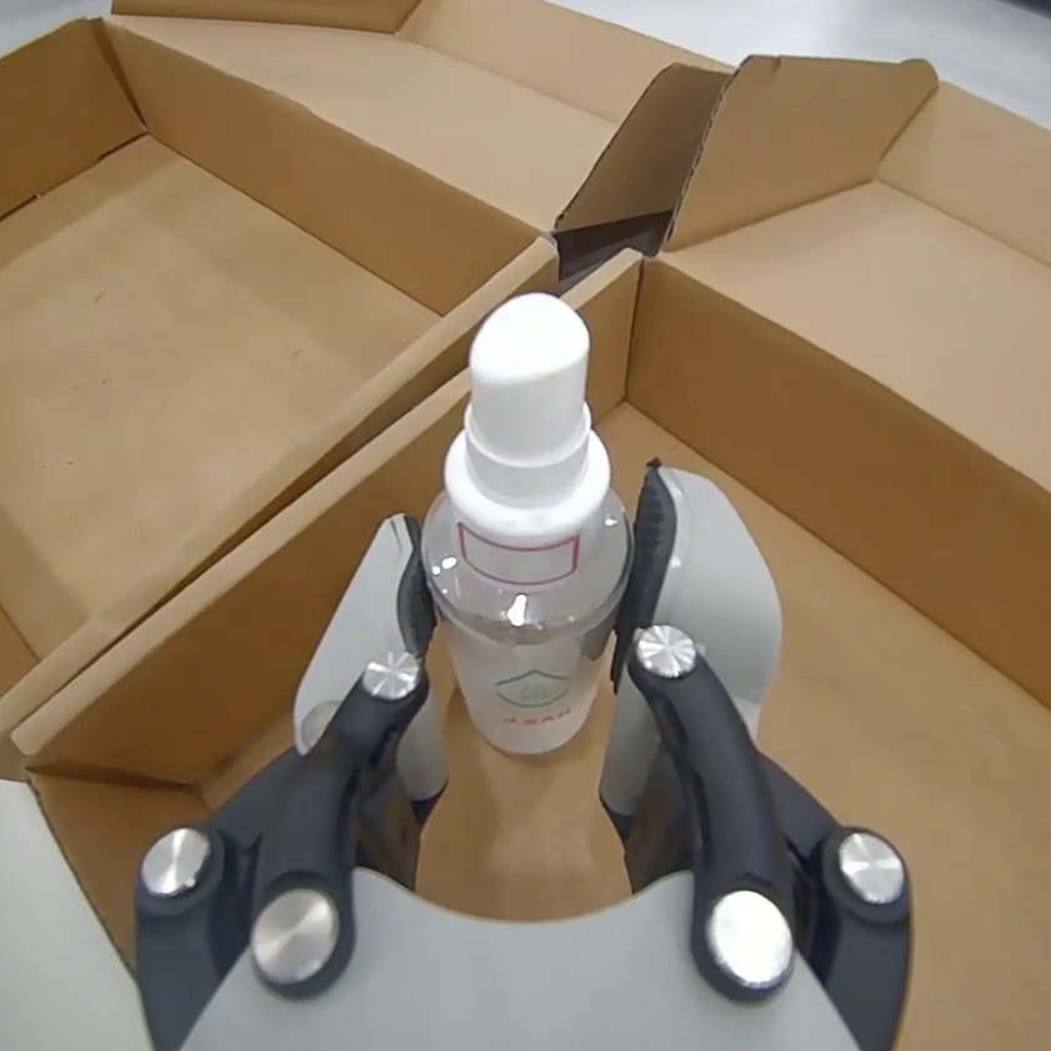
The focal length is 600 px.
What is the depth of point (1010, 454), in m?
0.149
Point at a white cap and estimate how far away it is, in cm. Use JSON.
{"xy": [528, 464], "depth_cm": 8.2}
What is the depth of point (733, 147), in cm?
17.9
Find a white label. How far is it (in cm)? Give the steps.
Pixel: (505, 564)
Edge pixels: (460, 552), (577, 563)
Size in the image = sqrt((577 - 460)^2 + (563 - 552)^2) = 118 px
Physical size ≈ 1.9 cm
Depth = focal length * physical size / size in the image = 600 * 1.9 / 118 = 9.7 cm
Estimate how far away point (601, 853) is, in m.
0.169
